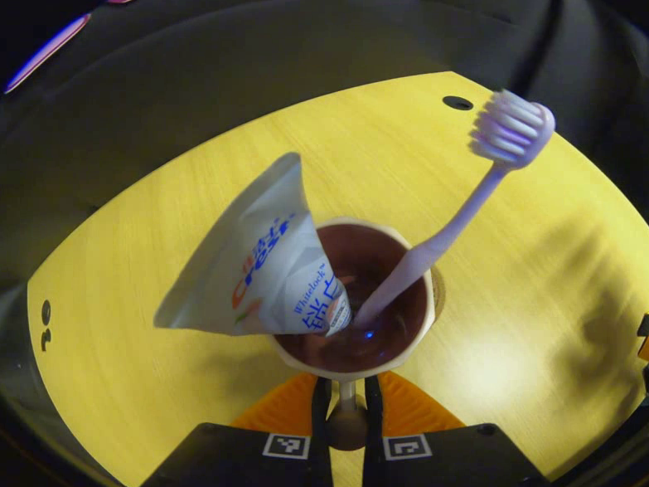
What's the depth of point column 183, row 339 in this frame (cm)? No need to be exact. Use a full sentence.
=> From where the picture was taken, point column 183, row 339 is about 21 cm away.
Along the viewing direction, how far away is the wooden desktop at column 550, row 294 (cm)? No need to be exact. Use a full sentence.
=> In this image, the depth of the wooden desktop at column 550, row 294 is roughly 18 cm.
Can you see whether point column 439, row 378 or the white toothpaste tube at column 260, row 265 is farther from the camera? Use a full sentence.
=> In terms of distance to the camera, between point column 439, row 378 and the white toothpaste tube at column 260, row 265 the larger belongs to point column 439, row 378.
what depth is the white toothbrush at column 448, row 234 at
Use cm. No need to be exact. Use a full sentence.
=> The distance between the lens and the white toothbrush at column 448, row 234 is 9 cm.
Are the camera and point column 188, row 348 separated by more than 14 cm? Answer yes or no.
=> yes
